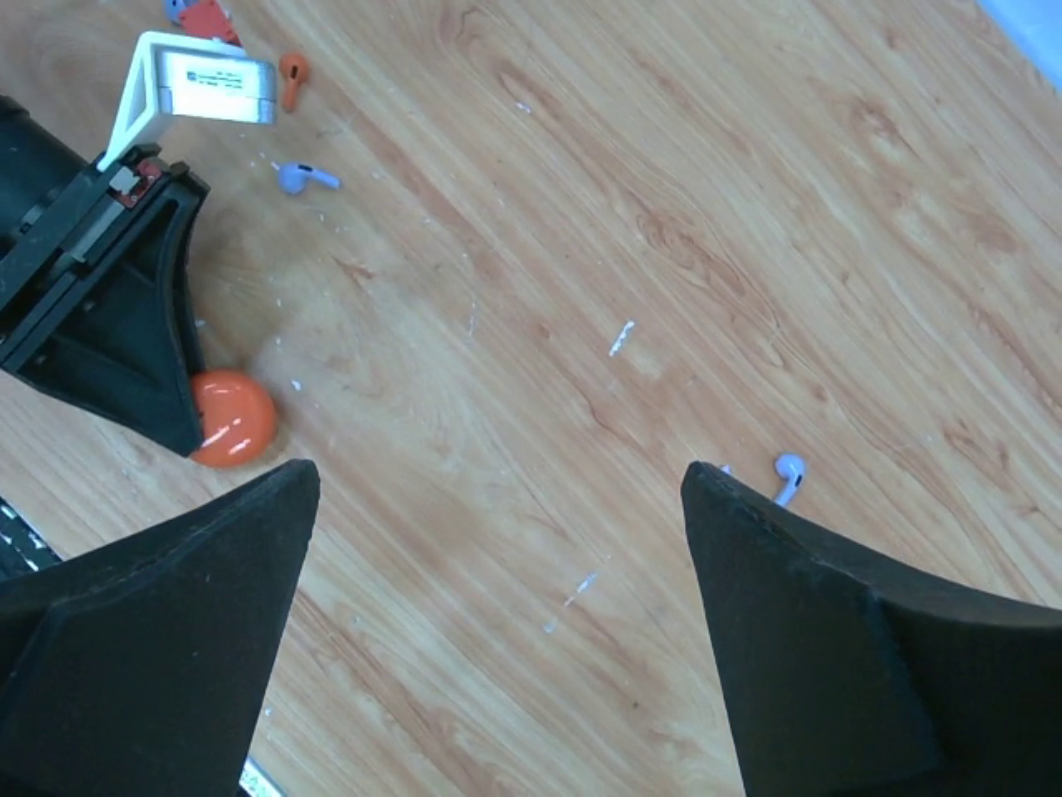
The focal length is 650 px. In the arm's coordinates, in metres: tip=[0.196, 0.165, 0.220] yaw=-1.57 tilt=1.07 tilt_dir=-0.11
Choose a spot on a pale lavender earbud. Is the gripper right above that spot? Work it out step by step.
Pale lavender earbud: pixel (292, 175)
Where the gripper would land: (433, 504)
Gap right in the picture ≈ -0.083 m
Gap up in the picture ≈ 0.177 m
Picture right, in the arm's axes = (cos(yaw), sin(yaw)) = (cos(-1.57), sin(-1.57)) = (0.001, -1.000)
Picture up, in the arm's axes = (-sin(yaw), cos(yaw)) = (1.000, 0.001)
Move = gap right × picture right + gap up × picture up = -0.083 × (0.001, -1.000) + 0.177 × (1.000, 0.001) = (0.177, 0.083) m
New position = tip + move = (0.196, 0.165) + (0.177, 0.083) = (0.373, 0.248) m
Length of the move = √(0.177² + 0.083²) = 0.195 m
Lined up (within 0.02 m)? 0.195 ≥ 0.02, so no
